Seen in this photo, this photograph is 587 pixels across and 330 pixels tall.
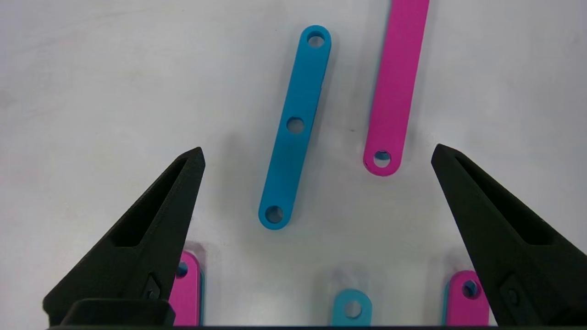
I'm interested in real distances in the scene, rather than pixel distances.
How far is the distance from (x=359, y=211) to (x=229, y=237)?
75 millimetres

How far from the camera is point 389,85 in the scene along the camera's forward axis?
0.163 metres

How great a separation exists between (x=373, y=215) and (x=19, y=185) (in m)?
0.207

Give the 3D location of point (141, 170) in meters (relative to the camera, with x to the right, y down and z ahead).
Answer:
(-0.090, 0.001, 0.174)

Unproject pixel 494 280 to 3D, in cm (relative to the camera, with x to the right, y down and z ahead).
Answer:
(5.8, 3.3, 8.7)

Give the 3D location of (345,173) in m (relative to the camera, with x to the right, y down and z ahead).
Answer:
(0.028, 0.002, 0.173)

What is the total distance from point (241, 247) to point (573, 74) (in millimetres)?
220

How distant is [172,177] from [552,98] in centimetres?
21.3

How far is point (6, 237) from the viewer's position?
0.169 metres

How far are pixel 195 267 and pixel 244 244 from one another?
1.11 inches

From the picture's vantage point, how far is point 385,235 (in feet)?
0.555

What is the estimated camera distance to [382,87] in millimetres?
163

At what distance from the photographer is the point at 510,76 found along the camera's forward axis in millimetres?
177

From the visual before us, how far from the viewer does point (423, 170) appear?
173 mm

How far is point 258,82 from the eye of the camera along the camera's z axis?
0.584ft

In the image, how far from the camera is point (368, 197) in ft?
0.562

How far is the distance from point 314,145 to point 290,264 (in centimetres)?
6.9

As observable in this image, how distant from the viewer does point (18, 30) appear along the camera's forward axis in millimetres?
184
